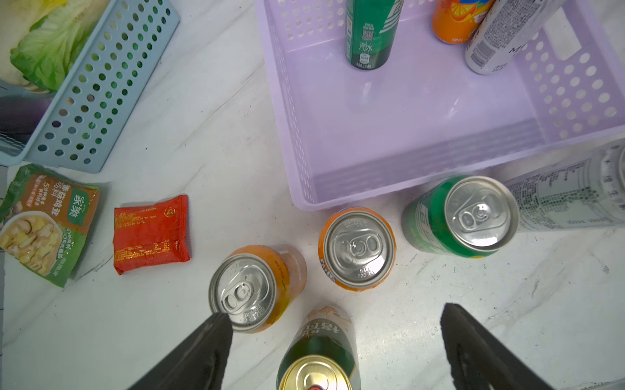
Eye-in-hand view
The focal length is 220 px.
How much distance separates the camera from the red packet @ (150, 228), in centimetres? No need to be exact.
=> 28 cm
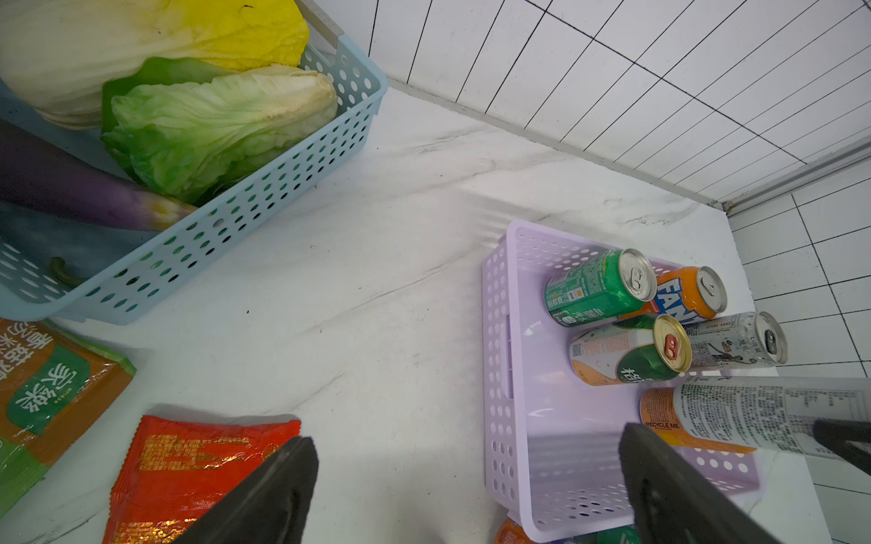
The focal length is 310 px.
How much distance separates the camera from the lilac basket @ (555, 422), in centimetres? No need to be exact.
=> 35 cm
